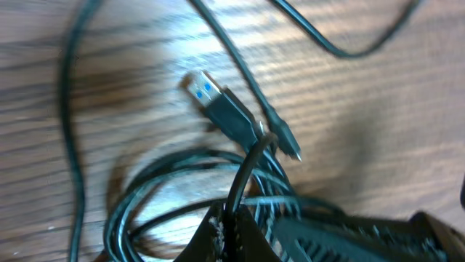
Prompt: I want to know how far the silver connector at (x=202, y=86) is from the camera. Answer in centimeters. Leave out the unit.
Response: 12.9

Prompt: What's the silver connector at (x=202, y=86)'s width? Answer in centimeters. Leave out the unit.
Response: 1.9

